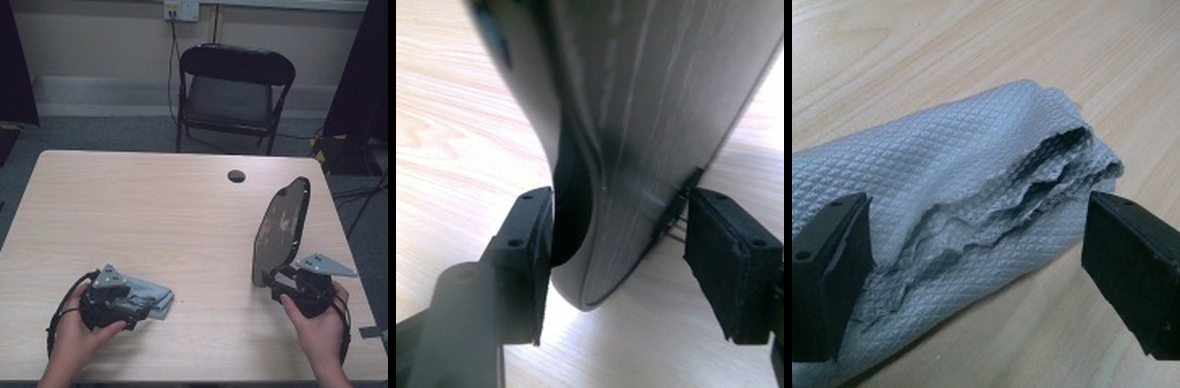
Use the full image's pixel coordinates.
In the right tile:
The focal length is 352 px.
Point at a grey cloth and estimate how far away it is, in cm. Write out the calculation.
Pixel: (925, 201)
Edge pixels: (874, 128), (937, 321)
Size in the image = sqrt((937 - 874)**2 + (321 - 128)**2) = 203 px
Real size ~ 6.5 cm
Depth = focal length * real size / size in the image = 352 * 6.5 / 203 = 11.3 cm
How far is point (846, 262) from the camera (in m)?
0.07
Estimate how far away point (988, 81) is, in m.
0.16
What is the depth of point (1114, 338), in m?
0.12
